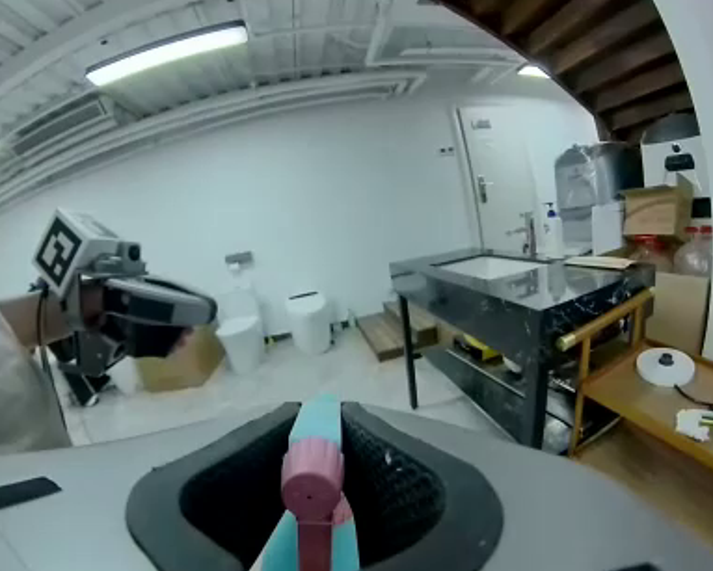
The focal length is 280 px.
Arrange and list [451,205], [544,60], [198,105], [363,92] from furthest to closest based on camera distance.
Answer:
[451,205] → [363,92] → [198,105] → [544,60]

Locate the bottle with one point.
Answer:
[311,568]

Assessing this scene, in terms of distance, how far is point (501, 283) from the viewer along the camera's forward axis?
0.755 metres

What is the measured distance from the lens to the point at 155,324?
0.736 ft

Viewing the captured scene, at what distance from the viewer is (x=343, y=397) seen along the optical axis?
1.848m

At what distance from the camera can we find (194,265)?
8.916 feet

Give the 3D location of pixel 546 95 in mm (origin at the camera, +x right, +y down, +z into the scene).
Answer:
(2785, -2622, 3170)

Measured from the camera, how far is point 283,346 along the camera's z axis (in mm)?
2879

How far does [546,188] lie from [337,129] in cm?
285.1

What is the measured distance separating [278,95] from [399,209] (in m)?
1.739

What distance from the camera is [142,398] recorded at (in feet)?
6.560

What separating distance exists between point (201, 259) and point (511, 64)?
403.7cm

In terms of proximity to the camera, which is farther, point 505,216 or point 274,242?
point 505,216

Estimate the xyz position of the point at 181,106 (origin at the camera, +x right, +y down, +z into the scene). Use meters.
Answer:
(-1.630, -1.709, 2.061)

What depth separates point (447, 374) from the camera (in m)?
1.269

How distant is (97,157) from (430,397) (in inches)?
158.31

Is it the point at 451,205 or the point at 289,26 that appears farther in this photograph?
the point at 451,205

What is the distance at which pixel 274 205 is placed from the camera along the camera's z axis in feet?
9.180
